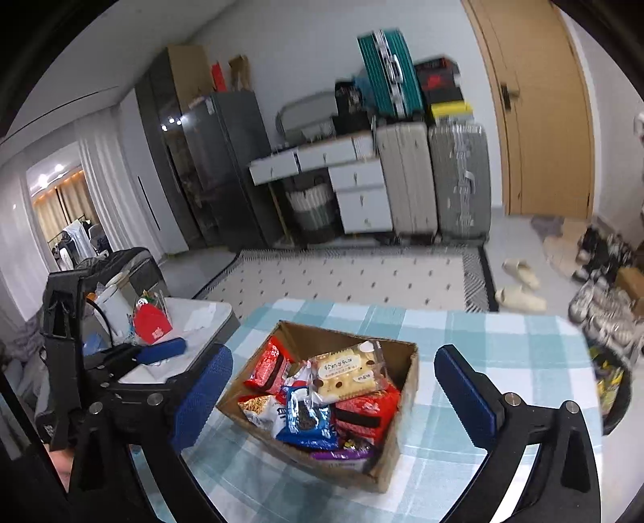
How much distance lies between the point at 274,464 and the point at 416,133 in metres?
1.558

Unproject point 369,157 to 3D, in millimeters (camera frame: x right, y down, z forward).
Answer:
(225, -779, 1454)

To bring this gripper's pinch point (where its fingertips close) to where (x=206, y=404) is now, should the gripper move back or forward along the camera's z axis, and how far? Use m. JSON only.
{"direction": "back", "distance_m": 0.054}

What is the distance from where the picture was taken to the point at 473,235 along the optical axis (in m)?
1.421

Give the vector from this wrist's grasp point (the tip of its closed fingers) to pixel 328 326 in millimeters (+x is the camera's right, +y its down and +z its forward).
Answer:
(-12, 57, 344)

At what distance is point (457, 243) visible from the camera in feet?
4.925

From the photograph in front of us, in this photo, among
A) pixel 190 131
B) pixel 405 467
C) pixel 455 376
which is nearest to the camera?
pixel 455 376

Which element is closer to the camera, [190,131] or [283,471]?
[283,471]

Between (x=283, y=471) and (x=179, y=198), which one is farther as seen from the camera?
(x=179, y=198)

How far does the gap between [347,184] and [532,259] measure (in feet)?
4.295

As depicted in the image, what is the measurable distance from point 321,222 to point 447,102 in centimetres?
129.1

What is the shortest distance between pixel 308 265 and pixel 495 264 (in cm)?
124.2

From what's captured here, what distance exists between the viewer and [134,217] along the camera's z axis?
8.529ft

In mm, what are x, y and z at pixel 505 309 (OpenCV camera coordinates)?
(773, 141, 919)

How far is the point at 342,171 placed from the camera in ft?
5.102

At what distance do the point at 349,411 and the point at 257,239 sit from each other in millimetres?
2160

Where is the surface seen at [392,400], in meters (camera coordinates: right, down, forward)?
(0.053, 0.111, 0.203)

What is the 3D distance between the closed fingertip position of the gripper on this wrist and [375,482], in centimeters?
13.1

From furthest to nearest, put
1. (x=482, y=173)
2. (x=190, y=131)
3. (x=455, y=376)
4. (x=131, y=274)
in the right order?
1. (x=190, y=131)
2. (x=131, y=274)
3. (x=482, y=173)
4. (x=455, y=376)

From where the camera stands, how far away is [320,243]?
6.603ft

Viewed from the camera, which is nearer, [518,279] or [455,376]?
[455,376]

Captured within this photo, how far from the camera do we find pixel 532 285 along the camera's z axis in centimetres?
95.0

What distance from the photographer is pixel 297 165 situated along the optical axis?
5.354ft

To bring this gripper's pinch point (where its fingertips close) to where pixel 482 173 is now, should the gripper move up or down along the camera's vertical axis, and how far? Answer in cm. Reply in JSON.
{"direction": "up", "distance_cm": 65.3}

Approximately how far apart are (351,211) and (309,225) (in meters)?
0.375

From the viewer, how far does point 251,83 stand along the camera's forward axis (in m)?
1.753

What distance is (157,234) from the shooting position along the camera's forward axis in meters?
2.917
